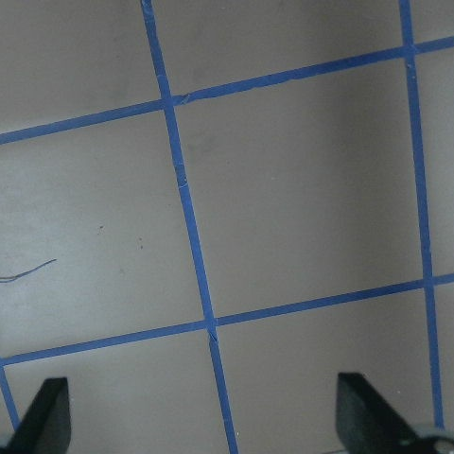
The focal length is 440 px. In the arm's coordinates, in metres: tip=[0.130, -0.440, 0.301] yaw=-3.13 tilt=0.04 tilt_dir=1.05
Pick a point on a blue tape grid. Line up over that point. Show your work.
Blue tape grid: pixel (410, 49)
Going straight down, the gripper lands at: (186, 238)
Offset right in the image ≈ 0.219 m
Offset up in the image ≈ 0.183 m
Image right, in the arm's axes = (cos(yaw), sin(yaw)) = (cos(-3.13), sin(-3.13)) = (-1.000, -0.012)
Image up, in the arm's axes = (-sin(yaw), cos(yaw)) = (0.012, -1.000)
Move = offset right × image right + offset up × image up = 0.219 × (-1.000, -0.012) + 0.183 × (0.012, -1.000) = (-0.217, -0.186) m
Goal = tip + move = (0.130, -0.440) + (-0.217, -0.186) = (-0.087, -0.626) m
Distance to move = √((-0.217)² + (-0.186)²) = 0.286 m
Lined up already (within 0.02 m)? 0.286 ≥ 0.02, so no
